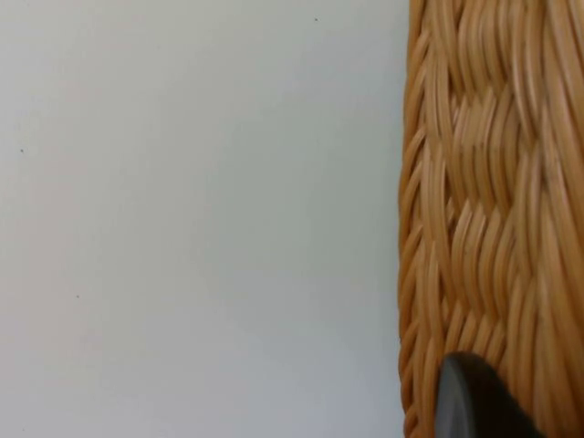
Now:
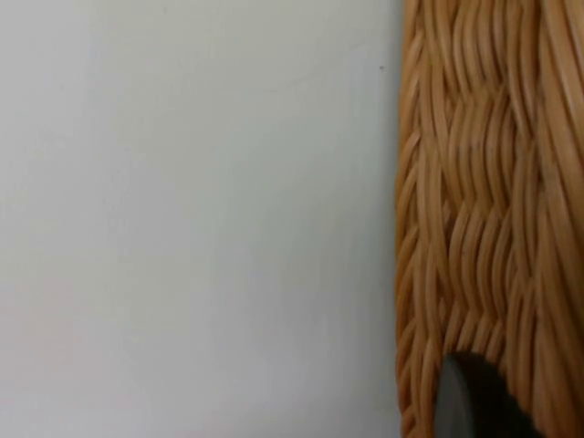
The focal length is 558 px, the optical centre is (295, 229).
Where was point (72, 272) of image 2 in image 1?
[129, 123]
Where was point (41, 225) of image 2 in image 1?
[113, 93]
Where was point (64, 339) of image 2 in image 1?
[122, 161]
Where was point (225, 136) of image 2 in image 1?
[222, 56]
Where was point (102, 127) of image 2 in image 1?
[149, 43]
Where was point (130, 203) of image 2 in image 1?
[164, 88]
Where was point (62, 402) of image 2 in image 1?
[119, 198]
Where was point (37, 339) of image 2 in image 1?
[107, 158]
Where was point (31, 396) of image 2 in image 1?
[102, 190]
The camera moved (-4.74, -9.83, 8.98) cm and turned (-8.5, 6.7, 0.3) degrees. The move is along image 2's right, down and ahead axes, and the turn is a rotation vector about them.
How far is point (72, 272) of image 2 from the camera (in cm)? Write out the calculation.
In image 1: (129, 123)
Lens distortion: small
With the camera's turn undone = (129, 123) rotated by (8.5, -6.7, -0.3) degrees = (45, 28)
Disparity in y = 28 - 272 = -244 px
Pixels from centre = 28 - 229 = -201 px
Depth = (focal length · move down - pixels from centre · move ahead) / disparity = (558 · (-9.83) - (-201) · 8.98) / (-244) = (-5485.14 - (-1804.98)) / (-244) = -3680.16 / (-244) = 15.1 cm
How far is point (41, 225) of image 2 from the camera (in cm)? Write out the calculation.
In image 1: (113, 93)
Lens distortion: small
With the camera's turn undone = (113, 93) rotated by (8.5, -6.7, -0.3) degrees = (25, -7)
Disparity in y = -7 - 225 = -232 px
Pixels from centre = -7 - 229 = -236 px
Depth = (focal length · move down - pixels from centre · move ahead) / disparity = (558 · (-9.83) - (-236) · 8.98) / (-232) = (-5485.14 - (-2119.28)) / (-232) = -3365.86 / (-232) = 14.5 cm
